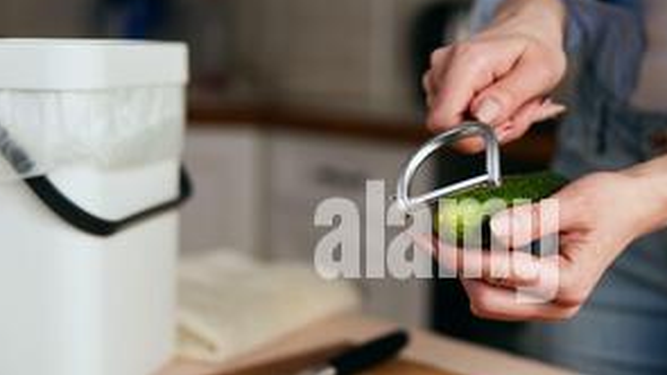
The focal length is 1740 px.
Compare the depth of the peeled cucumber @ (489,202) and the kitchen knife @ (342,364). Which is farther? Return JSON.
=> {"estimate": "kitchen knife"}
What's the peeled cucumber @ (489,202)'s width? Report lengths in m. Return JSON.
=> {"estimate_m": 0.04}
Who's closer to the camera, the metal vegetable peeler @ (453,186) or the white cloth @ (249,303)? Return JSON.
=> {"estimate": "metal vegetable peeler"}
